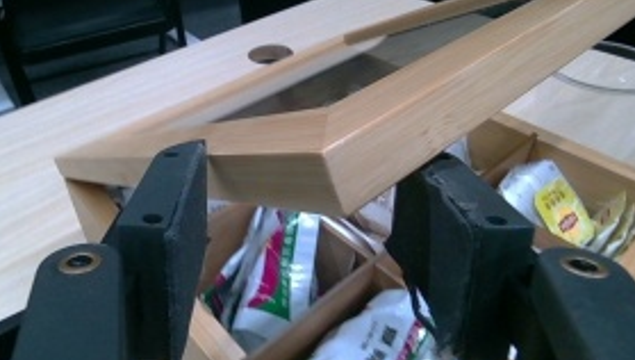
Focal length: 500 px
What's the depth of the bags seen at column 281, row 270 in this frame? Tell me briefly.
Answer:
It's 22.5 cm away.
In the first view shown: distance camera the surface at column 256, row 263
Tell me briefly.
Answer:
The surface at column 256, row 263 sits about 22.0 cm away.
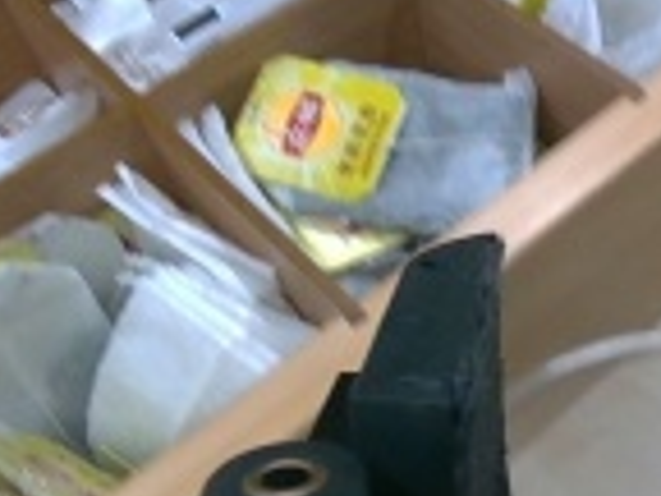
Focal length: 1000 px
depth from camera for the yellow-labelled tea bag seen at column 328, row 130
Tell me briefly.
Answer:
Roughly 21.3 cm from the viewpoint.
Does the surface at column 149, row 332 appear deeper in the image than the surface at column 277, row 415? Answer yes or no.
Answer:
yes
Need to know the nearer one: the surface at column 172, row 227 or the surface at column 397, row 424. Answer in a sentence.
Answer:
It looks like the surface at column 397, row 424 is nearer.
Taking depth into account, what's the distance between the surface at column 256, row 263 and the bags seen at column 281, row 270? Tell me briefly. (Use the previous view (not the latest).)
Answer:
1.2 cm or so.
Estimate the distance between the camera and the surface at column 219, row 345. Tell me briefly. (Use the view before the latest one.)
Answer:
Maybe 18.4 cm.
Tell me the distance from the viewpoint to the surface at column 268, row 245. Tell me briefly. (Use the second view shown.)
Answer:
The surface at column 268, row 245 sits about 18.6 cm away.
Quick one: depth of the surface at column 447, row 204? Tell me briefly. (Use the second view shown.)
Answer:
Depth: 20.4 cm.
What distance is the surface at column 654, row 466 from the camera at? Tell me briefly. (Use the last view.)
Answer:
Depth: 21.9 cm.
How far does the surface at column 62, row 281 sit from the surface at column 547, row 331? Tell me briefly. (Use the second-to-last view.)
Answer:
Approximately 6.3 cm.
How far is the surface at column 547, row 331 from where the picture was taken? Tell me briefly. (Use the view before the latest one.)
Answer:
About 6.6 cm from the camera.
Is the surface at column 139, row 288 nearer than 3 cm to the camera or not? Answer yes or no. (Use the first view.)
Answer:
no
